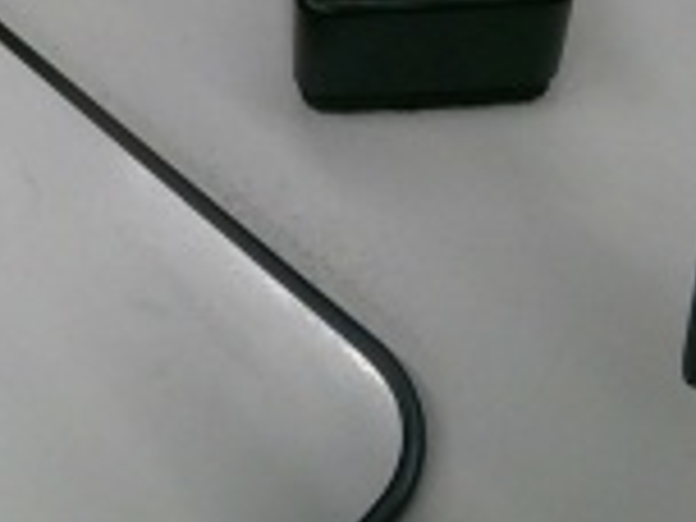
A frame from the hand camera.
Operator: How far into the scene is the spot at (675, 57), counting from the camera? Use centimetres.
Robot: I'd say 19.8 centimetres.
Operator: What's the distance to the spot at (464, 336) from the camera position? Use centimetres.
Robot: Around 16.9 centimetres.
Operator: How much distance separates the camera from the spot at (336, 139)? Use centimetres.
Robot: Close to 18.8 centimetres.
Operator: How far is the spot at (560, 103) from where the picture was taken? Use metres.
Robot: Approximately 0.193 metres.
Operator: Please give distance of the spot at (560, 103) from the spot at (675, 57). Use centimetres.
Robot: ~2.6 centimetres
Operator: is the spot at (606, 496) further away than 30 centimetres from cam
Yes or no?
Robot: no
